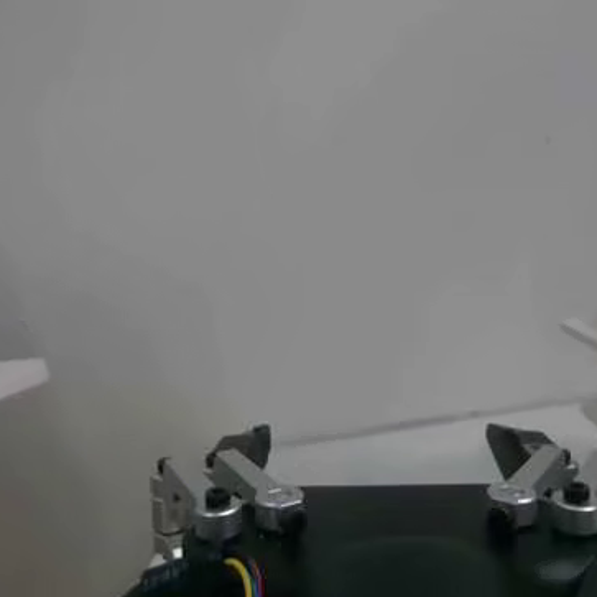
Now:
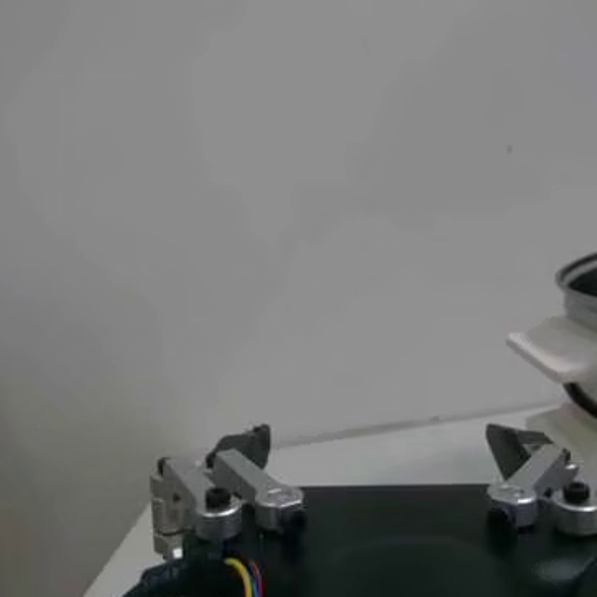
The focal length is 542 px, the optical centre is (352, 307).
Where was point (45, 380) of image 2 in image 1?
[91, 377]
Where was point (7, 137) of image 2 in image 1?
[55, 141]
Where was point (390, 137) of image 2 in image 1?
[428, 131]
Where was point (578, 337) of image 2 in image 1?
out of view
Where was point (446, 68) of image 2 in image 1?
[483, 61]
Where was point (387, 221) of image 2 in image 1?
[425, 215]
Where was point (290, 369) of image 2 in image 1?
[329, 364]
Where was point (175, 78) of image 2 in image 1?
[215, 79]
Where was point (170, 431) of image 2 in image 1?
[211, 427]
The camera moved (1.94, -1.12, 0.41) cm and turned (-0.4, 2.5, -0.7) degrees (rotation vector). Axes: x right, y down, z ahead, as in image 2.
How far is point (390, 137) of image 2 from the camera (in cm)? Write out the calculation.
In image 1: (428, 131)
Lens distortion: small
Corrected for the turn = (428, 131) rotated by (0.4, -2.5, 0.7) degrees = (406, 129)
Disparity in x = 406 - 390 = 16 px
Pixels from centre = 406 - 352 = 54 px
Depth = (focal length · move right - pixels from centre · move ahead) / disparity = (542 · 1.94 - 54 · 0.41) / 16 = (1051.48 - 22.14) / 16 = 1029.34 / 16 = 64.3 cm
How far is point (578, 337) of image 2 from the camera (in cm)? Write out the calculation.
In image 1: out of view, so can't triangulate
Estimated depth ≈ 30.9 cm
